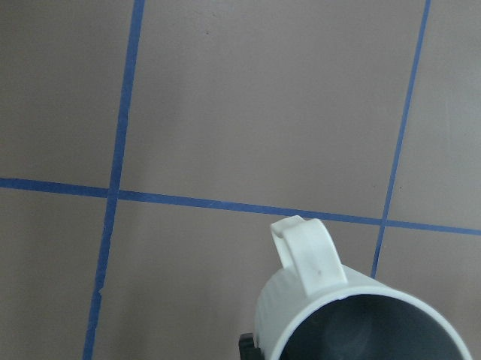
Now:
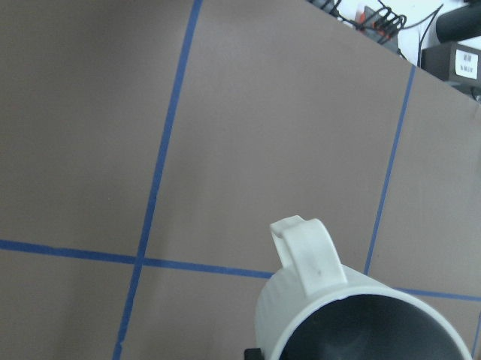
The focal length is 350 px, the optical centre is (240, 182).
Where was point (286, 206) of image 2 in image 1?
[289, 129]
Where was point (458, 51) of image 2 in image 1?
out of view
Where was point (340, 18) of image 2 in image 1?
out of view
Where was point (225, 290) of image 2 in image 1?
[221, 228]
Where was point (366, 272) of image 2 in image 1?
[387, 210]
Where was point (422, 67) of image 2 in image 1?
out of view
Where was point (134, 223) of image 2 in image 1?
[102, 148]
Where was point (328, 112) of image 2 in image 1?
[335, 12]
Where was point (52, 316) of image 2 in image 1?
[12, 261]
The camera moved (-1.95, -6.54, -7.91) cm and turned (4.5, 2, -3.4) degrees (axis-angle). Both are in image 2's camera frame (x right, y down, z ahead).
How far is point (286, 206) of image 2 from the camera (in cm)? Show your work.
Match in image 1: (289, 129)
Lens distortion: small
Corrected for the turn = (289, 129) rotated by (-4.5, -2, 3.4) degrees = (278, 160)
Parallax in y = 160 − 206 = -46 px
Pixels from centre = 160 − 182 = -22 px
Depth = (focal length × move down − pixels from centre × move ahead) ÷ parallax = (350 × (-6.54) − (-22) × (-7.91)) ÷ (-46) = (-2289 − 174.02) ÷ (-46) = -2463.02 ÷ (-46) = 53.5 cm
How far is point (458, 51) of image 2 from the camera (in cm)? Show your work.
Match in image 1: out of view, so can't triangulate
Depth by eye ≈ 73.2 cm
